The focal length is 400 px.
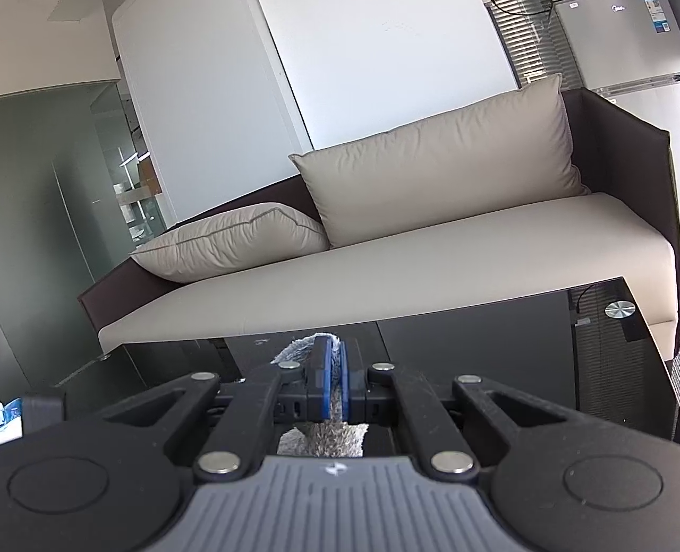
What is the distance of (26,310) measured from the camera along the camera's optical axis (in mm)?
2346

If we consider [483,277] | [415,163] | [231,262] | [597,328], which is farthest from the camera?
[231,262]

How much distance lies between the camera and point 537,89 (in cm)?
101.6

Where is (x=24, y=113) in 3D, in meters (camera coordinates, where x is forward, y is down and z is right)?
(2.379, -1.362, -2.739)

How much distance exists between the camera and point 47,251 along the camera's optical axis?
2585 millimetres

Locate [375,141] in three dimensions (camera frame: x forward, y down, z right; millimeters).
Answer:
(1303, -461, 124)

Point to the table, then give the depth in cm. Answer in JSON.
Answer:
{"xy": [525, 350], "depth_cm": 40.1}

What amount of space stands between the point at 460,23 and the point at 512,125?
0.56m

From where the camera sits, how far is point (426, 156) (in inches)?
47.14

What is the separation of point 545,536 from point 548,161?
124.5 centimetres

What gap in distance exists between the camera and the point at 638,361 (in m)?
0.29

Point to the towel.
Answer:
(324, 443)

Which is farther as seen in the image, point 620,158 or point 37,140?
point 37,140

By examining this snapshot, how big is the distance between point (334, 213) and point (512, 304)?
3.262 ft

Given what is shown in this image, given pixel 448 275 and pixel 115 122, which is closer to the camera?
pixel 448 275

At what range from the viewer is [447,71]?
4.459 feet

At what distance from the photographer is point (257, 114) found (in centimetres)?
175.6

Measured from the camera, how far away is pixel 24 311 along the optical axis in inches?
91.61

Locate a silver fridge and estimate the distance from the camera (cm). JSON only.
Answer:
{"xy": [657, 95], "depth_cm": 94.7}

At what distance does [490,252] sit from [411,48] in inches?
40.08
